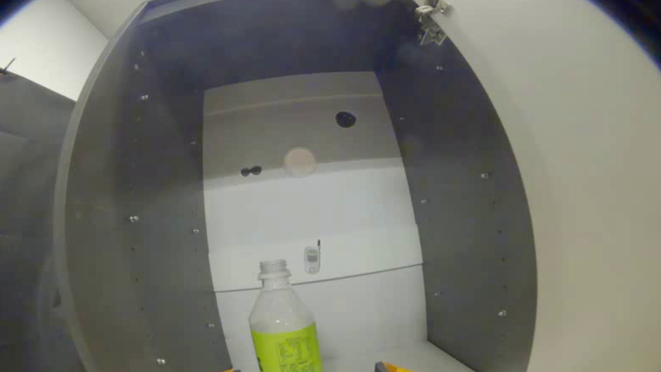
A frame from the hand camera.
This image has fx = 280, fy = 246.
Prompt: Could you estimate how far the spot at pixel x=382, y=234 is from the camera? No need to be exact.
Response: Around 46 cm.

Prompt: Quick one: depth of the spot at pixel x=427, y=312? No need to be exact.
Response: Around 42 cm.

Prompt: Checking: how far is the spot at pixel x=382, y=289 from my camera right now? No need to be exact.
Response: Around 43 cm.

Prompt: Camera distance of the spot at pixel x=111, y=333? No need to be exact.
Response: Around 13 cm.

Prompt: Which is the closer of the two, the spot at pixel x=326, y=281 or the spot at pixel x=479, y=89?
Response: The spot at pixel x=479, y=89.

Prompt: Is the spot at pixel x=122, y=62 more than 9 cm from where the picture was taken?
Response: Yes.

